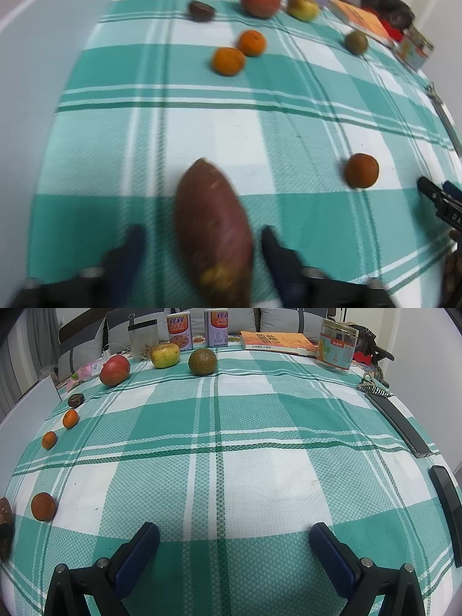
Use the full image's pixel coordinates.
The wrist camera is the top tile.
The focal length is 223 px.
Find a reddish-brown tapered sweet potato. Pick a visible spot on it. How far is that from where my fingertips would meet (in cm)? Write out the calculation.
Where the fingertips would meet: pixel (200, 229), depth ≈ 13.1 cm
Reddish-brown tapered sweet potato: pixel (212, 239), depth ≈ 9.8 cm
Ahead = object depth - fingertip depth = 9.8 - 13.1 = -3.3 cm
Right of the fingertips ≈ 0.6 cm
Down from the fingertips ≈ -0.4 cm
Total distance = √(ahead² + right² + down²) = √((-3.3)² + 0.6² + (-0.4)²) = 3.4 cm
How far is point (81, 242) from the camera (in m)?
0.120
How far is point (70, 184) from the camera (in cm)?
13.7
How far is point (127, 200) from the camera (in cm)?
13.7
